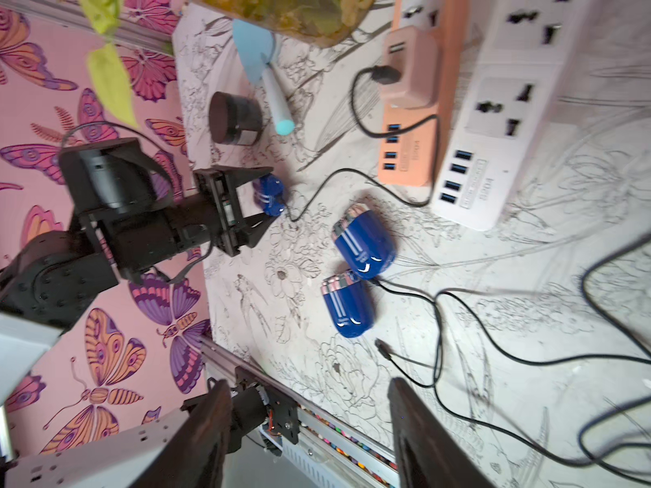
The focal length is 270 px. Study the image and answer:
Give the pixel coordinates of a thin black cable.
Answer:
(340,171)

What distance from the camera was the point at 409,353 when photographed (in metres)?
0.303

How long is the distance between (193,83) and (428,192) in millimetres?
569

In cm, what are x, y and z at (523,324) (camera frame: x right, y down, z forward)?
(15.5, 5.9, 22.8)

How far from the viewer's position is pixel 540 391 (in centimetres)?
22.7

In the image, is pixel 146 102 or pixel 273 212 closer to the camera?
pixel 273 212

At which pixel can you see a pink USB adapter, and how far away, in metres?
[411,67], 0.183 metres

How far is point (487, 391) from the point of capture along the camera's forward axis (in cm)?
25.5

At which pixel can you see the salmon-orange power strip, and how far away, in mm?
[416,140], 234 mm

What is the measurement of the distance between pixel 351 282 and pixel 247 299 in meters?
0.300

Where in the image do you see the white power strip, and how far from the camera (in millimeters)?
(496, 140), 196 millimeters

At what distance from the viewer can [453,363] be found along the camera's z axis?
27.1 centimetres

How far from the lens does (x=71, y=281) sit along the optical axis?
22.9 centimetres

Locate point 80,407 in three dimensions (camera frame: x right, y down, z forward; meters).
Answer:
(-0.542, 0.336, 0.577)

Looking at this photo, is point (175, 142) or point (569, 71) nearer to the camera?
point (569, 71)

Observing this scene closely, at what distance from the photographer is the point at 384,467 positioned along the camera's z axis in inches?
13.79

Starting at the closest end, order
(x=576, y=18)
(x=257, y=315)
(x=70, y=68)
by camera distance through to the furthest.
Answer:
(x=576, y=18) < (x=257, y=315) < (x=70, y=68)

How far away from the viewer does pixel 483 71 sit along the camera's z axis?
196mm

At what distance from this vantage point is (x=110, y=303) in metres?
0.612

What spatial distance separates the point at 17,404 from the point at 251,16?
2.538 feet

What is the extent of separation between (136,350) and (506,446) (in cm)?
74.5
